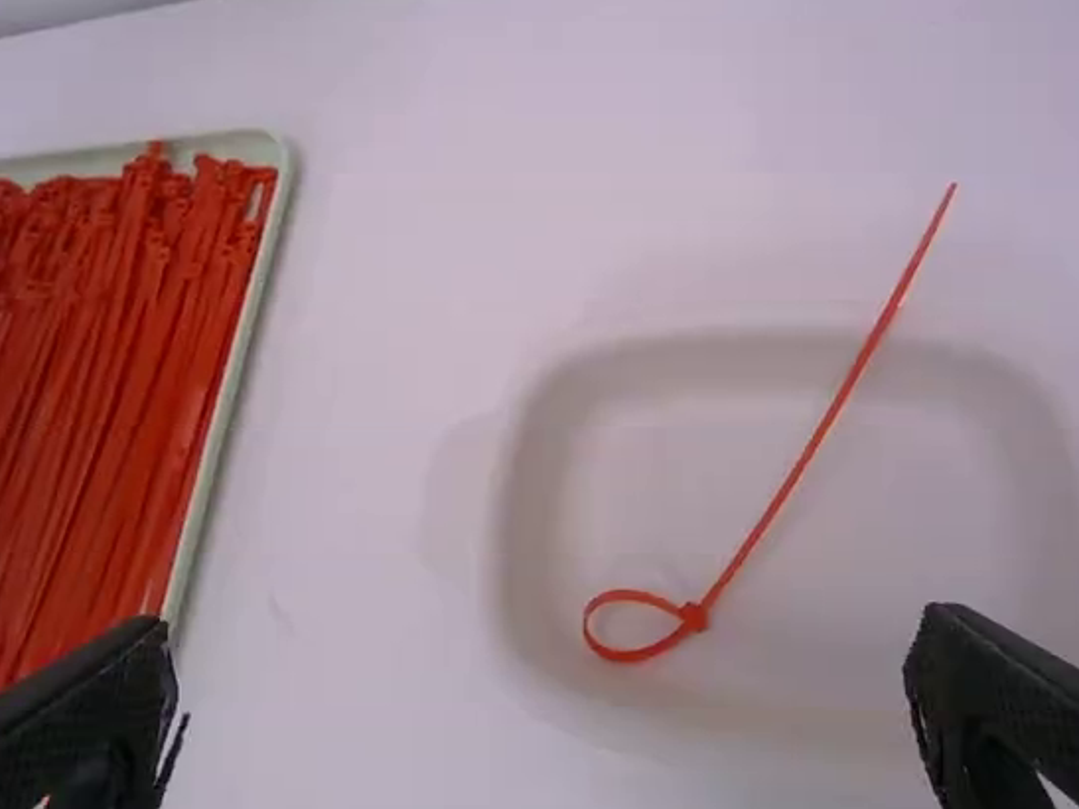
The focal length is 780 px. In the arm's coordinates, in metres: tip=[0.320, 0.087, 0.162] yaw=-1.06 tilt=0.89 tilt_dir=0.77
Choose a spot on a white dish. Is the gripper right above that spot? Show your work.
White dish: at (973, 563)
Spot straight below the gripper: (720, 682)
Offset right in the image: about 0.085 m
Offset up in the image: about 0.036 m
Image right, in the arm's axes = (cos(yaw), sin(yaw)) = (cos(-1.06), sin(-1.06)) = (0.489, -0.872)
Image up, in the arm's axes = (-sin(yaw), cos(yaw)) = (0.872, 0.489)
Move = offset right * image right + offset up * image up = 0.085 * (0.489, -0.872) + 0.036 * (0.872, 0.489) = (0.073, -0.057) m
New position = tip + move = (0.320, 0.087) + (0.073, -0.057) = (0.393, 0.030) m
Distance to move = sqrt(0.073^2 + (-0.057)^2) = 0.093 m
Lined up (within 0.02 m)? 0.093 >= 0.02, so no
